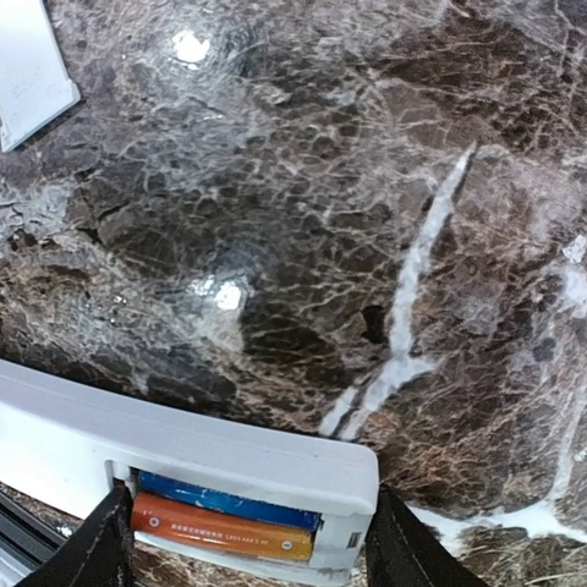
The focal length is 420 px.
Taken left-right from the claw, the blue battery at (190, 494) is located 1.3 cm left.
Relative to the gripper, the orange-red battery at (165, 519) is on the left.
